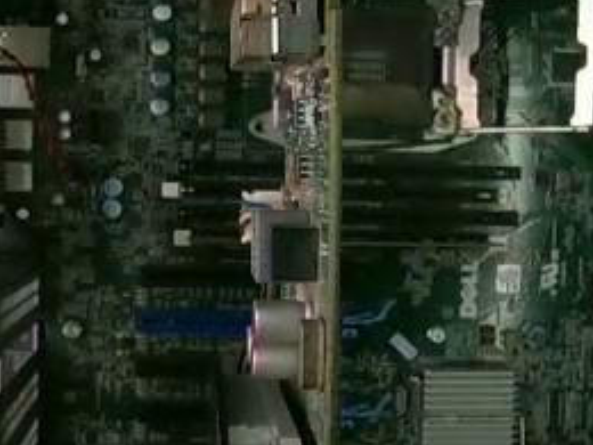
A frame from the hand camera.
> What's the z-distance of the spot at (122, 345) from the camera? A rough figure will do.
40 centimetres.
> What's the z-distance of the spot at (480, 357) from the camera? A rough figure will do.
42 centimetres.
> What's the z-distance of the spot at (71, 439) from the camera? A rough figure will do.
40 centimetres.
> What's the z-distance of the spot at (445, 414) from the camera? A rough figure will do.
41 centimetres.
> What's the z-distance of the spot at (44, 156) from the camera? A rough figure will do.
39 centimetres.
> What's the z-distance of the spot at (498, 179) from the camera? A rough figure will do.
41 centimetres.
